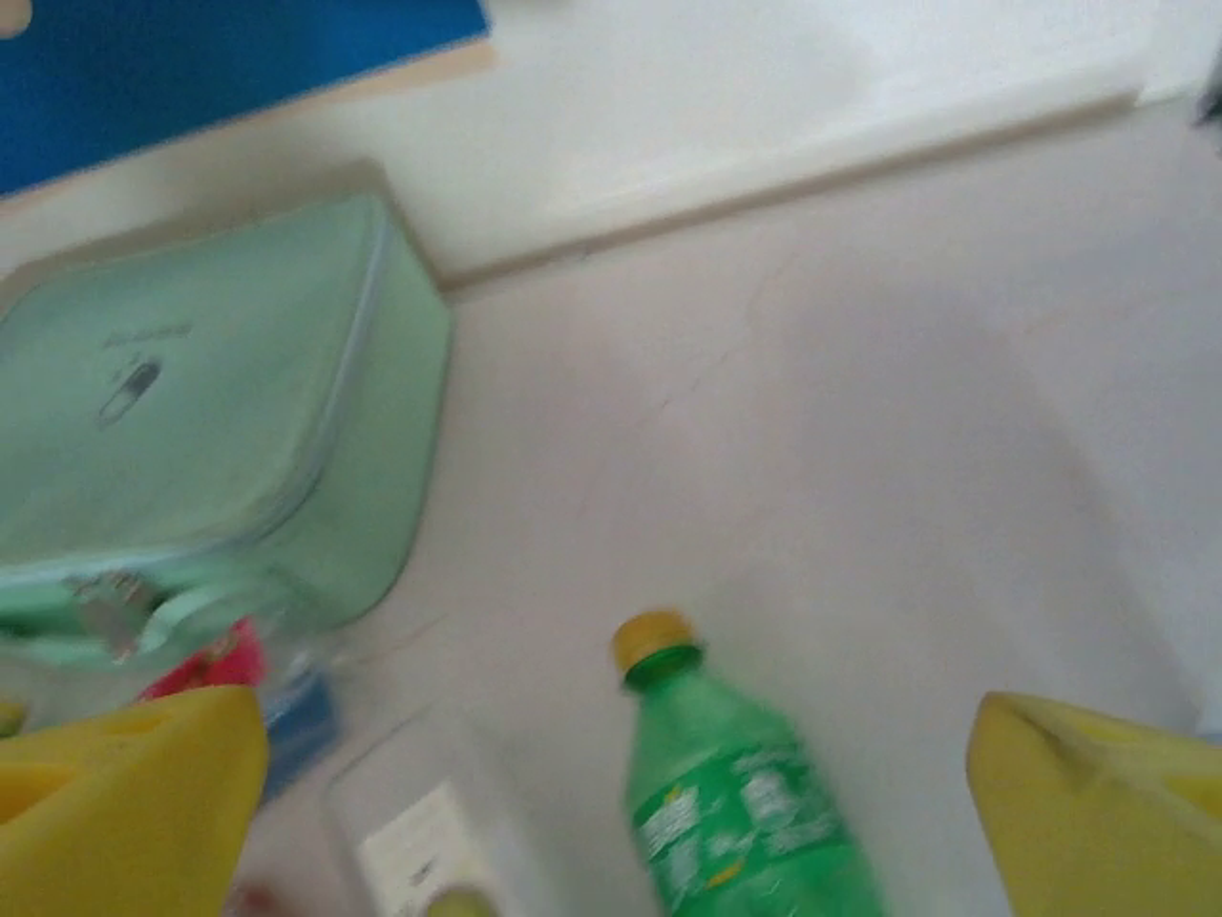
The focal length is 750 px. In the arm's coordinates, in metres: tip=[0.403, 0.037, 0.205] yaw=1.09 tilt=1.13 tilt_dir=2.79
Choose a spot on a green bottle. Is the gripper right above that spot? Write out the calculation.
Green bottle: pixel (745, 812)
Going straight down, the gripper lands at: (749, 882)
Offset right in the image ≈ 0.000 m
Offset up in the image ≈ 0.017 m
Image right, in the arm's axes = (cos(yaw), sin(yaw)) = (cos(1.09), sin(1.09)) = (0.462, 0.887)
Image up, in the arm's axes = (-sin(yaw), cos(yaw)) = (-0.887, 0.462)
Move = offset right * image right + offset up * image up = 0.000 * (0.462, 0.887) + 0.017 * (-0.887, 0.462) = (-0.015, 0.008) m
New position = tip + move = (0.403, 0.037) + (-0.015, 0.008) = (0.388, 0.045) m
Length of the move = sqrt((-0.015)^2 + 0.008^2) = 0.017 m
Lined up (within 0.02 m)? 0.017 < 0.02, so yes
